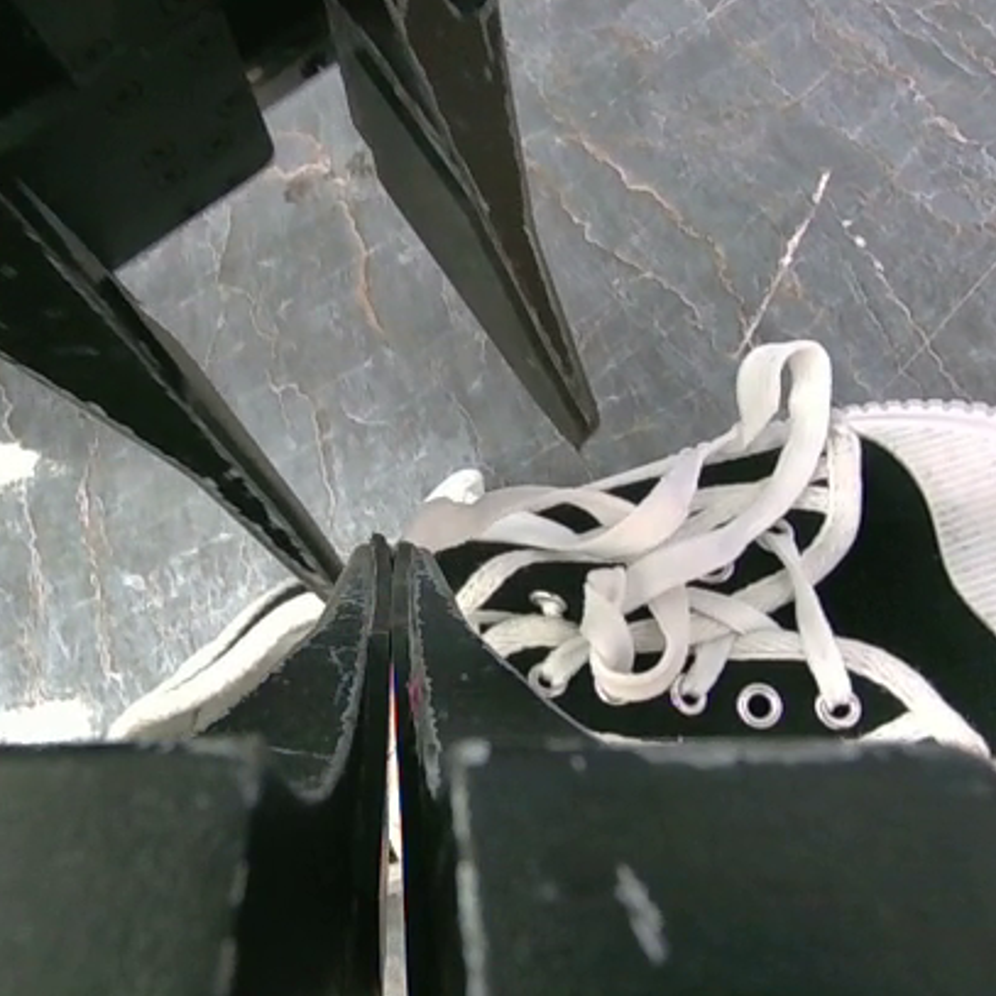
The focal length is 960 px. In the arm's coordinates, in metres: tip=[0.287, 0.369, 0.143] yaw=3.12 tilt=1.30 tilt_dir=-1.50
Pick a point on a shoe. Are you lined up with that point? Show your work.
Shoe: at (899, 571)
Going straight down, the gripper lands at: (554, 698)
Offset right in the image ≈ 0.084 m
Offset up in the image ≈ 0.015 m
Image right, in the arm's axes = (cos(yaw), sin(yaw)) = (cos(3.12), sin(3.12)) = (-1.000, 0.022)
Image up, in the arm's axes = (-sin(yaw), cos(yaw)) = (-0.022, -1.000)
Move = offset right × image right + offset up × image up = 0.084 × (-1.000, 0.022) + 0.015 × (-0.022, -1.000) = (-0.084, -0.013) m
Goal = tip + move = (0.287, 0.369) + (-0.084, -0.013) = (0.203, 0.356) m
Length of the move = √((-0.084)² + (-0.013)²) = 0.085 m
Lined up (within 0.02 m)? 0.085 ≥ 0.02, so no
